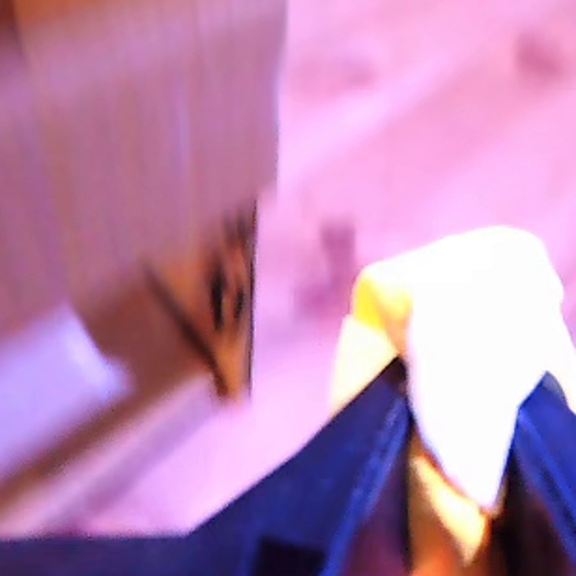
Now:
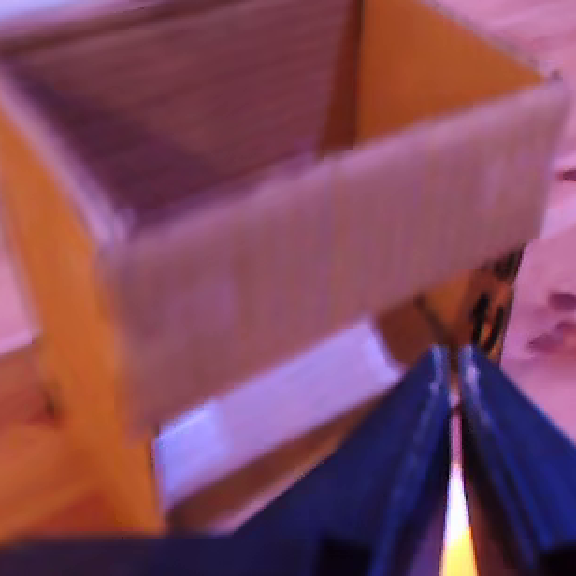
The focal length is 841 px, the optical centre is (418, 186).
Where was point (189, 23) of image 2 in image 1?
out of view
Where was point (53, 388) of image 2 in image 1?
out of view
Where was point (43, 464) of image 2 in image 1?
out of view
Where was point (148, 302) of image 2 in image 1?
out of view
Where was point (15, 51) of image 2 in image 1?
out of view
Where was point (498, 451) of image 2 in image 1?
on the gripper
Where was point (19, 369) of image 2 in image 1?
out of view
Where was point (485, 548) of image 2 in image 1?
on the gripper
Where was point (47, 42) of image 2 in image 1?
out of view
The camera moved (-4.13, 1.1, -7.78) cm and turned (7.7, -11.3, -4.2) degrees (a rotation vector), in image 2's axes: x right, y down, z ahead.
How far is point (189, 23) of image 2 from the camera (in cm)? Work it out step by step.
Same point in image 1: out of view, so can't triangulate
Estimated depth ≈ 28.9 cm
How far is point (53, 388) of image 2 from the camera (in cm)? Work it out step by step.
Same point in image 1: out of view, so can't triangulate
Estimated depth ≈ 34.2 cm
